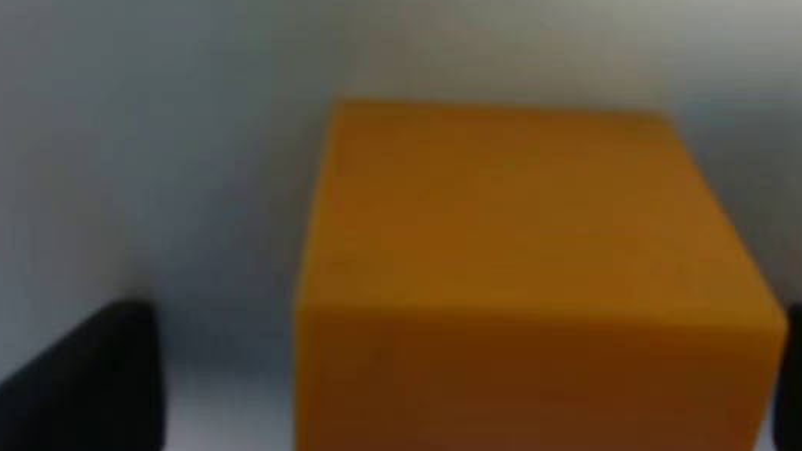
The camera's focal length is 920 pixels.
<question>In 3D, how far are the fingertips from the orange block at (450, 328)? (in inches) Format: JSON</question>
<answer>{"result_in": 1.5}</answer>
